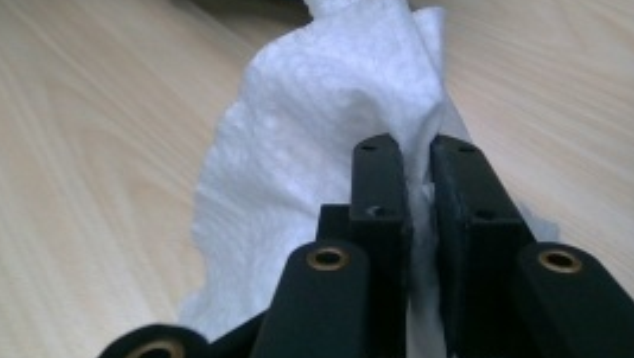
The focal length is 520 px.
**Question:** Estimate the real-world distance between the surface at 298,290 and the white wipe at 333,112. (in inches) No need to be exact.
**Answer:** 2 in.

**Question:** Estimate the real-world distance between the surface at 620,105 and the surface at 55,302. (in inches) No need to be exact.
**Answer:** 8 in.

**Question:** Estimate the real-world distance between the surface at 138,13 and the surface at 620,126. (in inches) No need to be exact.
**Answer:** 9 in.

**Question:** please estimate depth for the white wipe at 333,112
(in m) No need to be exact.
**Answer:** 0.11 m.

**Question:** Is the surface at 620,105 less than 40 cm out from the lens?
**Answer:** Yes.

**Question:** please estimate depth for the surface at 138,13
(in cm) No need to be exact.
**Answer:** 27 cm.

